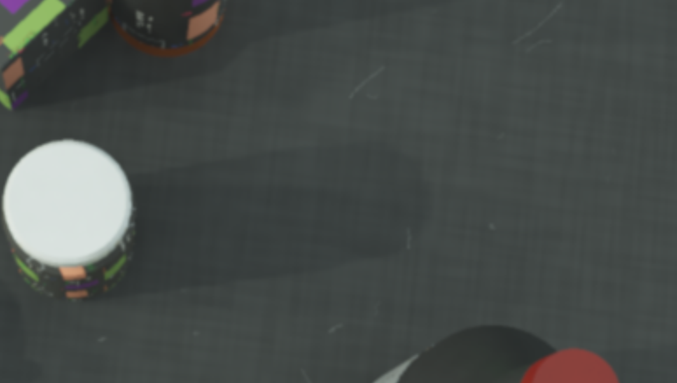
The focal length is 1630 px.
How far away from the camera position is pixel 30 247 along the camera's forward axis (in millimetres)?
712

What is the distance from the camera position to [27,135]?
32.64 inches

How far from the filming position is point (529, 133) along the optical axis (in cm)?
86.6

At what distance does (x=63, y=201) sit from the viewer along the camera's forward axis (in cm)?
71.7

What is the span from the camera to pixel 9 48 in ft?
2.485

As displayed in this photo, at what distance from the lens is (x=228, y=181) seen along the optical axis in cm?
83.8

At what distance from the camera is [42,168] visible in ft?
2.360
